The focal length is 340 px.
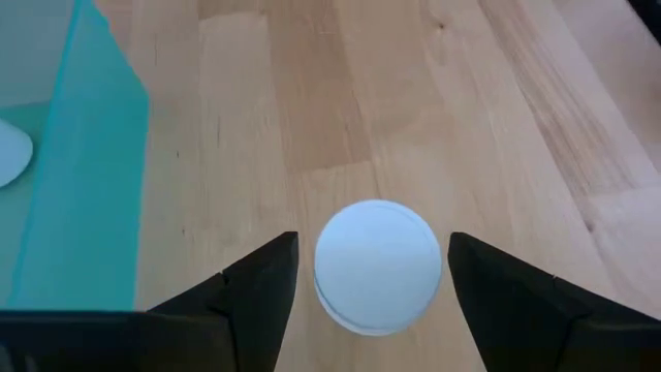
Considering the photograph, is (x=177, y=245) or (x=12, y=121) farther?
(x=12, y=121)

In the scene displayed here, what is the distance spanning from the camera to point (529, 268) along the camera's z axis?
3.06 inches

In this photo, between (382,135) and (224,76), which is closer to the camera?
(382,135)

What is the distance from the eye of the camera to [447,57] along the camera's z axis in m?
0.206

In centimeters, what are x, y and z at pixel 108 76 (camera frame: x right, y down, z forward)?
(-10.9, -5.5, 16.1)

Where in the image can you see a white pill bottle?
[377, 273]

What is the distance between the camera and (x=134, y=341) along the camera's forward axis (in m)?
0.036

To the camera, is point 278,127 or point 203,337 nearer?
point 203,337

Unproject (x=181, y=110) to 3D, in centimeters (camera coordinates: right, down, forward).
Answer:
(-9.2, -4.8, 20.2)

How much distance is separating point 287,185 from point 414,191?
0.220 feet

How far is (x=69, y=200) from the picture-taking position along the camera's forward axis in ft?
0.405

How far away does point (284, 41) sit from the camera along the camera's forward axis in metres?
0.218

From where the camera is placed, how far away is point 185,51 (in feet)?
0.721

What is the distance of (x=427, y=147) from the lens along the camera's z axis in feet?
0.602

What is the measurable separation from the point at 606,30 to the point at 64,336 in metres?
0.288

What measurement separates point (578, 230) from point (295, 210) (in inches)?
5.54

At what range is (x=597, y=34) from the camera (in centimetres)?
20.7

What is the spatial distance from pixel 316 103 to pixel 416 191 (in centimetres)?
7.8
